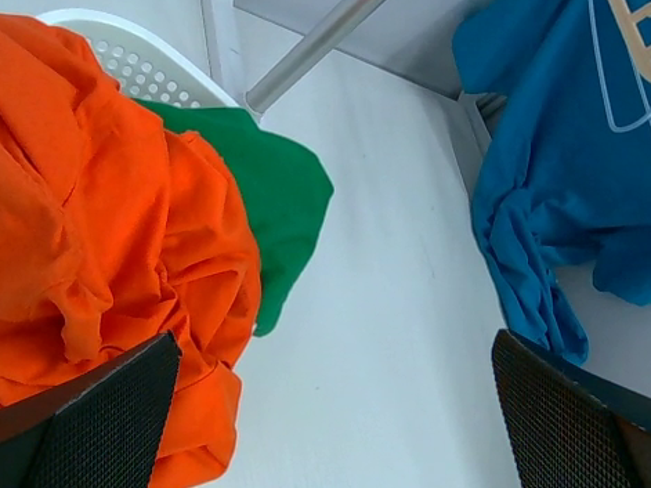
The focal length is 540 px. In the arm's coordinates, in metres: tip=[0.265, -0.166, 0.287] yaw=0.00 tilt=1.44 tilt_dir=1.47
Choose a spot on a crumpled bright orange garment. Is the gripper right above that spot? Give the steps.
Crumpled bright orange garment: at (32, 206)
Where the gripper would land: (72, 485)
Gap right in the image ~ -0.076 m
Gap up in the image ~ 0.079 m
Image right, in the arm's axes = (cos(yaw), sin(yaw)) = (cos(0.00), sin(0.00)) = (1.000, 0.000)
Image up, in the arm's axes = (-sin(yaw), cos(yaw)) = (0.000, 1.000)
Move = gap right * image right + gap up * image up = -0.076 * (1.000, 0.000) + 0.079 * (0.000, 1.000) = (-0.076, 0.079) m
New position = tip + move = (0.265, -0.166) + (-0.076, 0.079) = (0.189, -0.087) m
Length of the move = sqrt((-0.076)**2 + 0.079**2) = 0.110 m
Lined up (within 0.02 m)? 0.110 >= 0.02, so no
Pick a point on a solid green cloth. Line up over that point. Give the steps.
Solid green cloth: at (272, 206)
Where the gripper would land: (72, 485)
Gap right in the image ~ 0.072 m
Gap up in the image ~ 0.188 m
Image right, in the arm's axes = (cos(yaw), sin(yaw)) = (cos(0.00), sin(0.00)) = (1.000, 0.000)
Image up, in the arm's axes = (-sin(yaw), cos(yaw)) = (0.000, 1.000)
Move = gap right * image right + gap up * image up = 0.072 * (1.000, 0.000) + 0.188 * (0.000, 1.000) = (0.072, 0.188) m
New position = tip + move = (0.265, -0.166) + (0.072, 0.188) = (0.337, 0.022) m
Length of the move = sqrt(0.072**2 + 0.188**2) = 0.201 m
Lined up before moving (within 0.02 m)? 0.201 >= 0.02, so no
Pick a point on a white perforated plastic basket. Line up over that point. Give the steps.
White perforated plastic basket: at (126, 62)
Where the gripper would land: (72, 485)
Gap right in the image ~ -0.045 m (as if seen from straight overhead; perspective puts the point's pixel right of the landing spot)
Gap up in the image ~ 0.302 m
Image right, in the arm's axes = (cos(yaw), sin(yaw)) = (cos(0.00), sin(0.00)) = (1.000, 0.000)
Image up, in the arm's axes = (-sin(yaw), cos(yaw)) = (0.000, 1.000)
Move = gap right * image right + gap up * image up = -0.045 * (1.000, 0.000) + 0.302 * (0.000, 1.000) = (-0.045, 0.302) m
New position = tip + move = (0.265, -0.166) + (-0.045, 0.302) = (0.220, 0.136) m
Length of the move = sqrt((-0.045)**2 + 0.302**2) = 0.305 m
Lined up before moving (within 0.02 m)? 0.305 >= 0.02, so no
